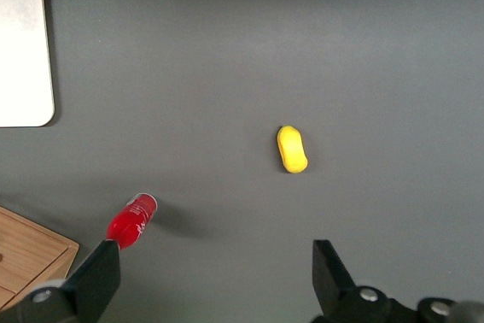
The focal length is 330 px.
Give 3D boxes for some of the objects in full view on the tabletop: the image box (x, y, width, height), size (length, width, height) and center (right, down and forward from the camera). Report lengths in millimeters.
yellow toy: [277, 126, 31, 47], [82, 41, 55], [87, -24, 596] mm

